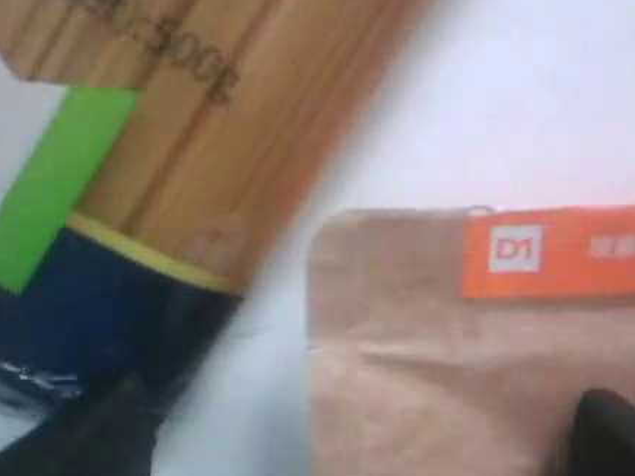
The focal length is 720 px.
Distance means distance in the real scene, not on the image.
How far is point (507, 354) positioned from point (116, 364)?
0.065 meters

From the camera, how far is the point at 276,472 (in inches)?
5.74

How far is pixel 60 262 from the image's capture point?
0.116 meters

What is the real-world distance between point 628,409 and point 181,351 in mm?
73

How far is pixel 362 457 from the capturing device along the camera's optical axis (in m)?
0.123

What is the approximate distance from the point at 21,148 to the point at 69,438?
1.70 inches

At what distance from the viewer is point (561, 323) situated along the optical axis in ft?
0.389

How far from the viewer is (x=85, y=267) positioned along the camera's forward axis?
0.117 meters

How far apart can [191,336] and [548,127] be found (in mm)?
76

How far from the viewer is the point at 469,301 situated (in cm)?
12.0

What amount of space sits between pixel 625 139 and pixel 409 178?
4.3cm

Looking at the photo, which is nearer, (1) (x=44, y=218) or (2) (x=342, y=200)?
(1) (x=44, y=218)

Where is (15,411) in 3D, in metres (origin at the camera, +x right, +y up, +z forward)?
(-0.056, -0.032, 0.140)

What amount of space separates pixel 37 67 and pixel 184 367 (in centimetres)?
5.5

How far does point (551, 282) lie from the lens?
0.118m

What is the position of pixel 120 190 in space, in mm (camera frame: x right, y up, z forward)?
(-31, 7, 116)

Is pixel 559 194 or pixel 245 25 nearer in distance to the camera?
pixel 245 25

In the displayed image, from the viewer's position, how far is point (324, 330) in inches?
4.91

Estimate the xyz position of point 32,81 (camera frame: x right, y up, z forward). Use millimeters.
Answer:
(-40, 22, 107)

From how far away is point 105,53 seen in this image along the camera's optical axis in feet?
0.353
